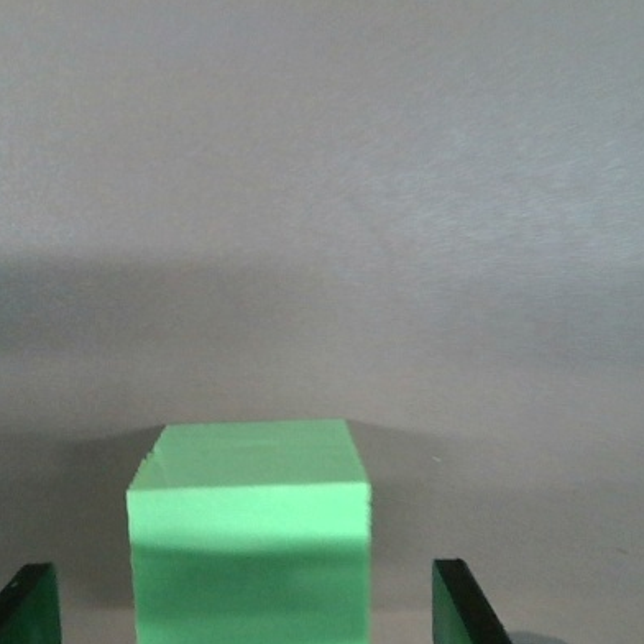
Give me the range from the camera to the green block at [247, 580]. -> 15.8 cm
